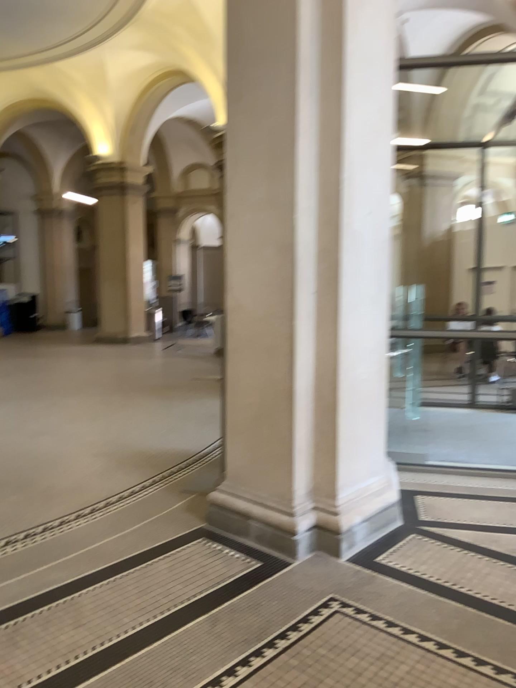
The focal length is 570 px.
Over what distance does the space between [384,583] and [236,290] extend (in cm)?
180

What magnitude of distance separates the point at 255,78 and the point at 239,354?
1587 mm

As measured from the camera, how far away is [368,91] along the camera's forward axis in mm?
3227

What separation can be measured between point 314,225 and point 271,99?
2.40 feet

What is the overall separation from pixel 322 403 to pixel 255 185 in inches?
51.9

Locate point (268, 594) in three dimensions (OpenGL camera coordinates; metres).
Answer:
(0.05, -1.23, -2.79)

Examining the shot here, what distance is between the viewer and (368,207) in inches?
128

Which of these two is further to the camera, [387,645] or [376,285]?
[376,285]

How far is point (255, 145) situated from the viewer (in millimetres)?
3266

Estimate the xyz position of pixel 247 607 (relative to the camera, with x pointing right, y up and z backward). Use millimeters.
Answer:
(-55, -1241, -2682)

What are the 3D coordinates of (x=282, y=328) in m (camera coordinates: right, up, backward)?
(0.13, 0.08, -3.24)

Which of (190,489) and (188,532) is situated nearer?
(188,532)

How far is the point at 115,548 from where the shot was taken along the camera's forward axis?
328cm

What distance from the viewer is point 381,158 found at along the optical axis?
330 cm

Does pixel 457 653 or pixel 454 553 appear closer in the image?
pixel 457 653

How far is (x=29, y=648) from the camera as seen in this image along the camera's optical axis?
236 centimetres

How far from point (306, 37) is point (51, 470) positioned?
11.7 feet

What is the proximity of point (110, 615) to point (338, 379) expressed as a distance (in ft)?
5.57

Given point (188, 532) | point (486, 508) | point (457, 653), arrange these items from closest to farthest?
point (457, 653) < point (188, 532) < point (486, 508)

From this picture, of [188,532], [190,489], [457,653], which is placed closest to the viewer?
[457,653]

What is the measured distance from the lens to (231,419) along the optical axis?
3535 mm

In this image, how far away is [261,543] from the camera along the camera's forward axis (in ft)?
10.8

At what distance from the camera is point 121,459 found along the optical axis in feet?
15.8
